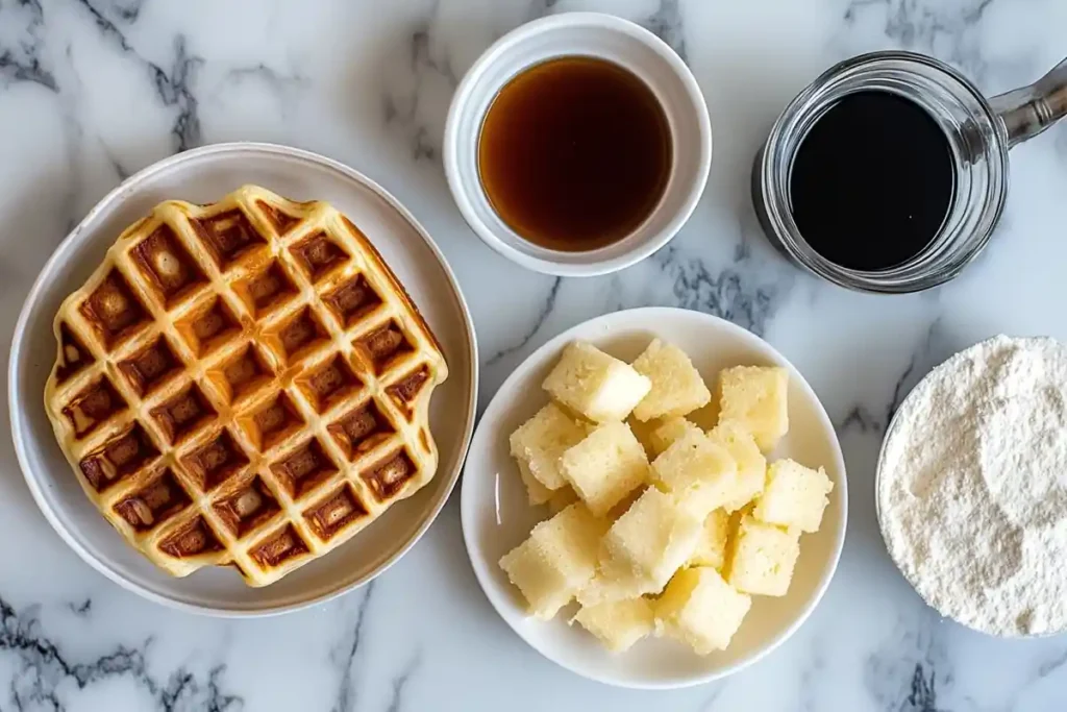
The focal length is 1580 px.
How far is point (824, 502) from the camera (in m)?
0.721
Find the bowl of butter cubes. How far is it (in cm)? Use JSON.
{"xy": [653, 499], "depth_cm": 68.4}
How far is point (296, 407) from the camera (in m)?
0.659
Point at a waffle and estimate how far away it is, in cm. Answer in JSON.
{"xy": [243, 385], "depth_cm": 66.3}
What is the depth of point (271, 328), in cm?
65.7
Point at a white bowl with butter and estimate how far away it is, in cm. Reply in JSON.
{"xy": [516, 516], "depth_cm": 72.7}
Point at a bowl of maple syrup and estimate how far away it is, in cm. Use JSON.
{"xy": [578, 145], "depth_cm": 71.0}
